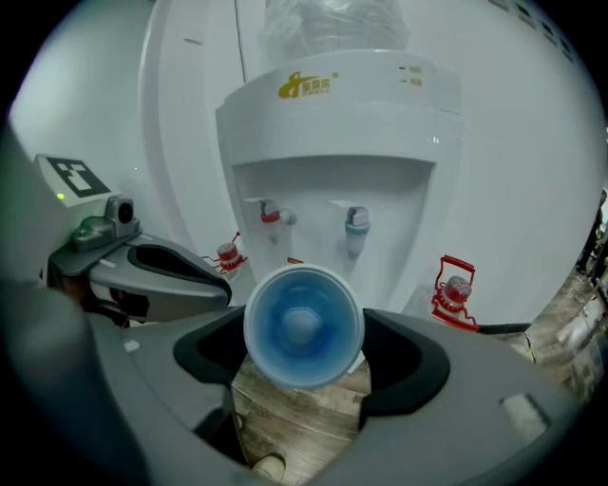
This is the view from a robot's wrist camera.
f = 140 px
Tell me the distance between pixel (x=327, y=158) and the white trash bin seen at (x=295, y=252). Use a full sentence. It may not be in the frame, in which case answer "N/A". N/A
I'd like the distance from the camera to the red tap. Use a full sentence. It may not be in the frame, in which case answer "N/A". The z-distance from the camera to the red tap is 6.8 inches.
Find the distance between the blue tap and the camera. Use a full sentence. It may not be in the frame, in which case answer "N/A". The z-distance from the camera to the blue tap is 5.2 inches.
